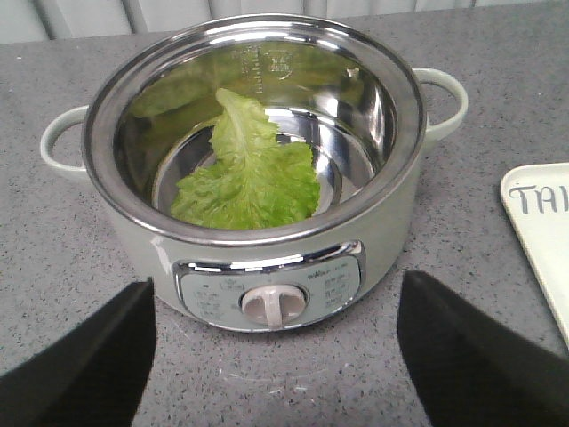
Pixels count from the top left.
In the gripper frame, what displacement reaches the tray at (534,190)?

0.243 m right / 0.073 m down / 0.272 m forward

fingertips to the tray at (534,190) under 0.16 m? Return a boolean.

False

